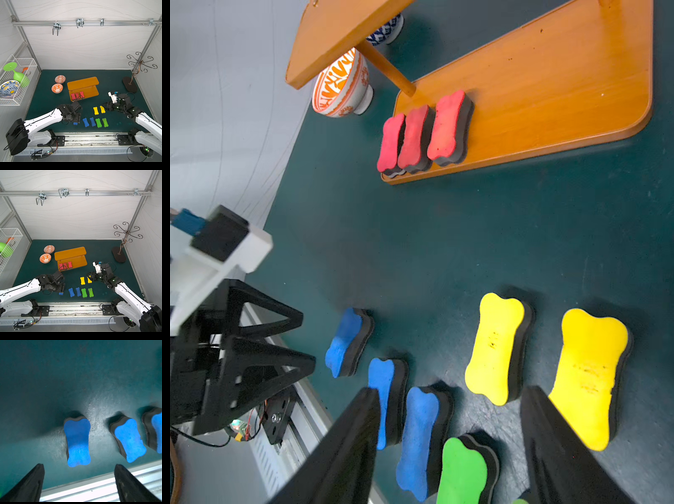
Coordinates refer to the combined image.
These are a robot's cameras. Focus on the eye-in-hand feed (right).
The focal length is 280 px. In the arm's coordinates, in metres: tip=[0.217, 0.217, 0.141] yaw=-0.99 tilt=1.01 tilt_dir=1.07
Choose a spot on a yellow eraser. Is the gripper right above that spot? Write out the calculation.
Yellow eraser: pixel (589, 375)
Where the gripper would land: (555, 393)
Error right in the picture ≈ 0.021 m
Error up in the picture ≈ 0.012 m
Picture right, in the arm's axes = (cos(yaw), sin(yaw)) = (cos(-0.99), sin(-0.99)) = (0.549, -0.836)
Picture up, in the arm's axes = (-sin(yaw), cos(yaw)) = (0.836, 0.549)
Move = error right · picture right + error up · picture up = 0.021 · (0.549, -0.836) + 0.012 · (0.836, 0.549) = (0.022, -0.011) m
Target = tip + move = (0.217, 0.217) + (0.022, -0.011) = (0.239, 0.206) m
Distance to move = √(0.022² + (-0.011)²) = 0.025 m
Lined up (within 0.02 m)? 0.025 ≥ 0.02, so no
